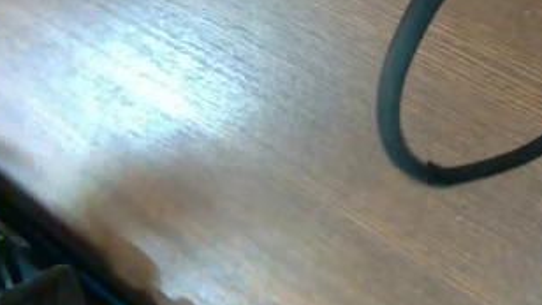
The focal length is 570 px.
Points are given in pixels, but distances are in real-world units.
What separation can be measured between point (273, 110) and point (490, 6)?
12.6 centimetres

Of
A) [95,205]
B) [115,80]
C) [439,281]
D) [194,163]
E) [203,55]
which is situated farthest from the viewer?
[95,205]

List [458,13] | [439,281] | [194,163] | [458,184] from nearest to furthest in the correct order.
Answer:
[458,13] → [458,184] → [439,281] → [194,163]

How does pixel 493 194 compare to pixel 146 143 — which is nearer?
pixel 493 194

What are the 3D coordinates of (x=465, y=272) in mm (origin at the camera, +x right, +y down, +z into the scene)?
(90, 55, 259)

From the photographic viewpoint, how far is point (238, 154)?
32.4 centimetres

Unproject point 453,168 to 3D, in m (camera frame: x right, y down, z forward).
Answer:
(0.081, 0.007, 0.247)

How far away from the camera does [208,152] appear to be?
13.31 inches

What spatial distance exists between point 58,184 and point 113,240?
61mm

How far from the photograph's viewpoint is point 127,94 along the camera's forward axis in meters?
0.367

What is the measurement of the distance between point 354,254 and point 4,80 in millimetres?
296

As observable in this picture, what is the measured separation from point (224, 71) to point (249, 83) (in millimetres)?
17

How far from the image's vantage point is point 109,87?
0.374m

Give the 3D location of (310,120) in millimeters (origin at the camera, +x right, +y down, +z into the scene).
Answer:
(20, -16, 288)

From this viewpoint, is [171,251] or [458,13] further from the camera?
[171,251]

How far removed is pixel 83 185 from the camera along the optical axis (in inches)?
16.61

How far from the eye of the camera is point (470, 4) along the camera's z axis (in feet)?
0.726

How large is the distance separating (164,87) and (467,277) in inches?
7.83

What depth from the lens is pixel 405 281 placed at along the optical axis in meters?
0.281

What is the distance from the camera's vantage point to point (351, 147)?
10.92 inches

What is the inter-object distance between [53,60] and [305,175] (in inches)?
8.02

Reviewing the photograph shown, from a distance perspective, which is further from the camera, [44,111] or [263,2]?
[44,111]

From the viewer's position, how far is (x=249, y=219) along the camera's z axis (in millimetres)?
334
